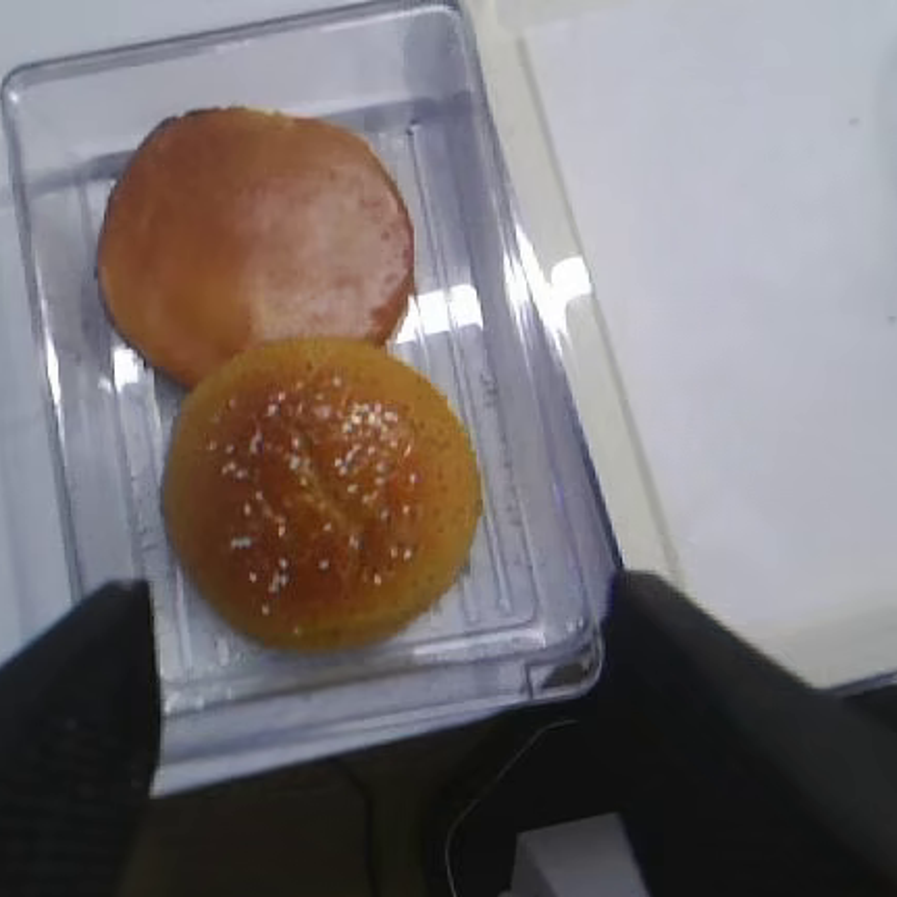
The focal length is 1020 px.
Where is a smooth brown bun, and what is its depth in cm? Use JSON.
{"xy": [252, 242], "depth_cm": 30.5}
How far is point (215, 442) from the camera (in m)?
0.28
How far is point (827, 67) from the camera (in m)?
0.32
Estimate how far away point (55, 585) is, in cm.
31.9
